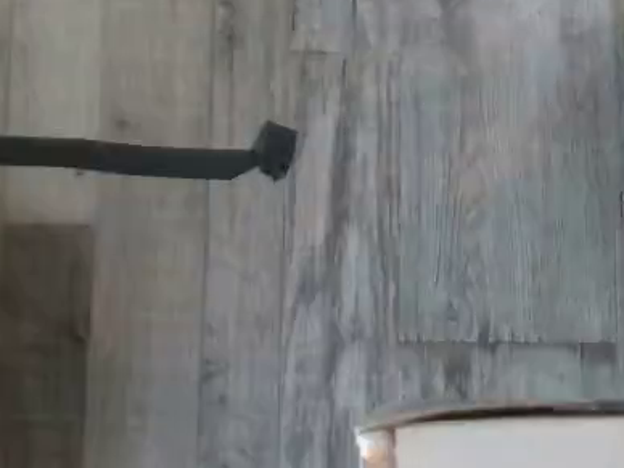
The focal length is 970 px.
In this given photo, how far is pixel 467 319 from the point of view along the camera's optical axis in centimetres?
57.5

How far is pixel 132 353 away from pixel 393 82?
227 mm

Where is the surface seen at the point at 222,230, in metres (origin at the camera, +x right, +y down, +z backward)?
(-0.054, -0.002, -0.592)

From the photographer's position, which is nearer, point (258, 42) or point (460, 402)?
point (460, 402)

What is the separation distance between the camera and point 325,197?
1.942ft

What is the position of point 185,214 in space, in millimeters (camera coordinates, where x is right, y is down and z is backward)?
(-76, -11, -595)

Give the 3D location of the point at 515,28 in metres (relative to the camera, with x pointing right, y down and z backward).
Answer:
(0.127, -0.128, -0.604)

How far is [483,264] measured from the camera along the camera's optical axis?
22.84 inches

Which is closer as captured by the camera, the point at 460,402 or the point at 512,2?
the point at 460,402

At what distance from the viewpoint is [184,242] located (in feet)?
1.94

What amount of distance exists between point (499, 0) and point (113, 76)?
0.799 ft

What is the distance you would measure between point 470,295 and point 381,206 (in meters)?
0.08

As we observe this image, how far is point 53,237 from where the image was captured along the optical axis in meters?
0.60

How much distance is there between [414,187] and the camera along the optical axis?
0.59 meters

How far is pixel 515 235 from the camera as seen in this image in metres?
0.58

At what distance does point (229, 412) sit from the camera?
0.57m

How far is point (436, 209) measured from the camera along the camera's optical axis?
1.926 feet

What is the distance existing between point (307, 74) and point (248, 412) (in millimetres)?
209

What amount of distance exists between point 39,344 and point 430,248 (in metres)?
0.24

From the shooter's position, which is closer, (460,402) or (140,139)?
(460,402)

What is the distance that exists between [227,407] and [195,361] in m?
0.03
